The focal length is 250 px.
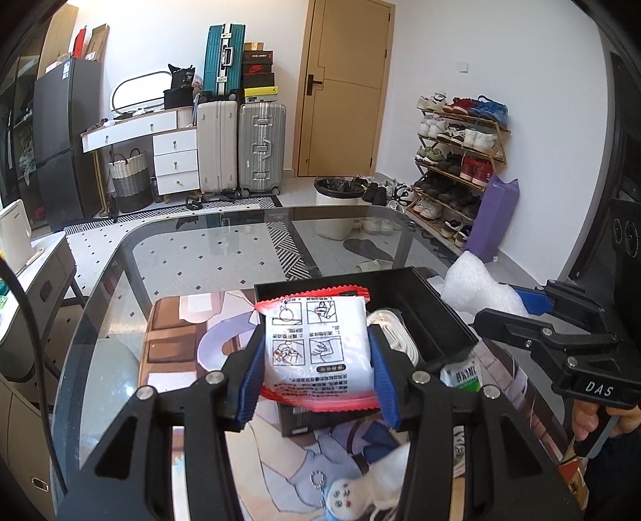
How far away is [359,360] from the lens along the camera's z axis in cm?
9.9

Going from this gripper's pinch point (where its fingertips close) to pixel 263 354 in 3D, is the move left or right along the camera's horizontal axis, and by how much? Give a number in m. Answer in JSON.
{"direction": "left", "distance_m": 0.024}

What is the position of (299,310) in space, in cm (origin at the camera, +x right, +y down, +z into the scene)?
(-0.9, 2.1, 11.6)

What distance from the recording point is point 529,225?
3.586 feet

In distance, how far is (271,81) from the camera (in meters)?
1.44

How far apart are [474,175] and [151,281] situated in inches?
63.82

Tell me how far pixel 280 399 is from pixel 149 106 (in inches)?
85.87

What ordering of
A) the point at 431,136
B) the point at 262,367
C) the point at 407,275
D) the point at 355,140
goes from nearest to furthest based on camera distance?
1. the point at 262,367
2. the point at 407,275
3. the point at 431,136
4. the point at 355,140

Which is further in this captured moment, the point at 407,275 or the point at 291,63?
the point at 291,63

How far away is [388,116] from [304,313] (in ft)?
8.79

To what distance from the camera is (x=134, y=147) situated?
149.4 cm

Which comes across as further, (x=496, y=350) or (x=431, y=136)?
(x=431, y=136)

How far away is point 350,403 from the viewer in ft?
0.33

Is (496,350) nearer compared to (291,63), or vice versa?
(496,350)

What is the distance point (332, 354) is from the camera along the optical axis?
101 mm

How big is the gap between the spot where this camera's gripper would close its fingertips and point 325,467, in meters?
0.13

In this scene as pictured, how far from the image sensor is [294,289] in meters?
0.22

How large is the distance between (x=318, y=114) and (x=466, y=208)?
159.2 centimetres

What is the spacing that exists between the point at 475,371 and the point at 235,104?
73.80 inches

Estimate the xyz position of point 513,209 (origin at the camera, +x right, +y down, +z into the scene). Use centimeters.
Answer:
(121.8, -35.7, 116.0)

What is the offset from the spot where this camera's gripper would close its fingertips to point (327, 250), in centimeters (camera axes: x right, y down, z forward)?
(1.3, -6.3, 30.6)

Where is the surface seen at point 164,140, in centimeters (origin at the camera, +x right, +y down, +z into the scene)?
(-110.9, -89.6, 133.4)

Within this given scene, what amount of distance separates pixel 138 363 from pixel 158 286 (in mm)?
142

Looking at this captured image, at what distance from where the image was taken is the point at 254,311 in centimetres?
28.5

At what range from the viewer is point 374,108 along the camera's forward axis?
7.027ft

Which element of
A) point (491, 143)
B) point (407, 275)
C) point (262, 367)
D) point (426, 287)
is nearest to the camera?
point (262, 367)

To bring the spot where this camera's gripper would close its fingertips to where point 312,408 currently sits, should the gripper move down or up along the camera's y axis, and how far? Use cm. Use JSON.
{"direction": "down", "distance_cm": 2.9}
